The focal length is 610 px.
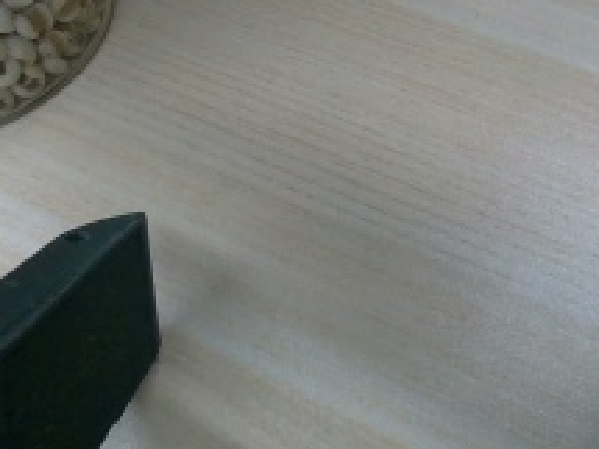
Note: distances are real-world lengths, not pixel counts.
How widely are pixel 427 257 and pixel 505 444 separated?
3.2 cm

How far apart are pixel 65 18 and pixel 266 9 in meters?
0.040

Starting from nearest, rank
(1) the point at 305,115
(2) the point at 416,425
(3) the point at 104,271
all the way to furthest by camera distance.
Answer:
(3) the point at 104,271, (2) the point at 416,425, (1) the point at 305,115

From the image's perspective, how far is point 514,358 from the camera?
0.094m

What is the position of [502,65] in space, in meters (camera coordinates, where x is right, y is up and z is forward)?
(0.042, 0.033, 0.119)

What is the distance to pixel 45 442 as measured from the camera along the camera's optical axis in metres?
0.064

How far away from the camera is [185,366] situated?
0.101 meters

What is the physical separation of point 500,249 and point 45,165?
8.6cm

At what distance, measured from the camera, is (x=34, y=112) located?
0.126 meters

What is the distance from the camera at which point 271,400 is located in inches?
3.80

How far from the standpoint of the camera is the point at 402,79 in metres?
0.120

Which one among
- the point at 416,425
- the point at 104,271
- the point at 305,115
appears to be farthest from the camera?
the point at 305,115

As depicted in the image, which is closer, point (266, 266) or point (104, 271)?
point (104, 271)

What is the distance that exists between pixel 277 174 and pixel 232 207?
0.034 feet

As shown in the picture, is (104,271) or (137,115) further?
(137,115)

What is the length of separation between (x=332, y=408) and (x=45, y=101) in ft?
0.273

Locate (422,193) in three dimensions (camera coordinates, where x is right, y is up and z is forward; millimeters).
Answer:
(23, 6, 109)

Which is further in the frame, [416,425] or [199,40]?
[199,40]

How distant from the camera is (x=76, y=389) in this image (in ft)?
0.226

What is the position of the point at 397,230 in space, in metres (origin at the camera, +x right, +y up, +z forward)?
(0.018, -0.001, 0.106)

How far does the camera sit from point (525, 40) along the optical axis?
121 millimetres

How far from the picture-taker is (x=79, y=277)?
68mm

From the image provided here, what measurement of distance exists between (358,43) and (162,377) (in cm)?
7.5
